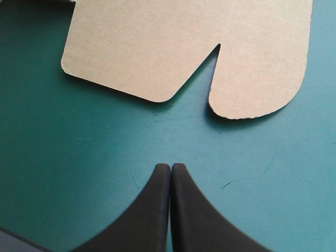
What's the distance from my viewpoint to point (145, 205) in m? Number only.
Answer:
0.08
How far off is point (89, 47) from whoever took this picture in m? Number only.
Answer:
0.29
Please determine how far apart point (89, 47) and point (61, 223) are. In m, please. Number only.
Answer:
0.18
Give me the range from the camera to point (132, 73). In m, please. Number only.
Answer:
0.28
